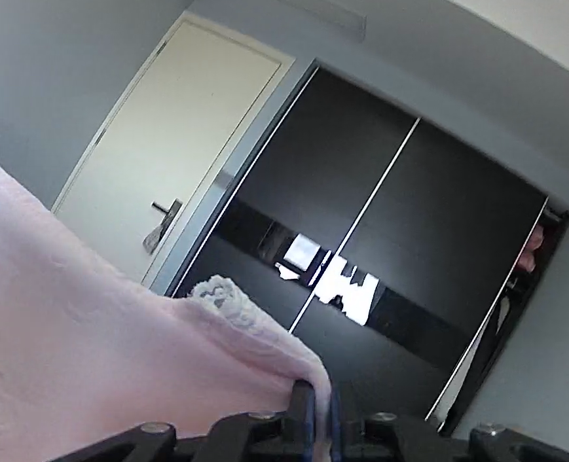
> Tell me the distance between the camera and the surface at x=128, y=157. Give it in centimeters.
The surface at x=128, y=157 has a depth from the camera of 291 centimeters.
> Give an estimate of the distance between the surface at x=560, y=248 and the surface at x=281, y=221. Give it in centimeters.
The distance from the surface at x=560, y=248 to the surface at x=281, y=221 is 168 centimeters.
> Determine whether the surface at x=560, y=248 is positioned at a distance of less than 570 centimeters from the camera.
yes
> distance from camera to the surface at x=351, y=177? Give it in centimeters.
The depth of the surface at x=351, y=177 is 280 centimeters.
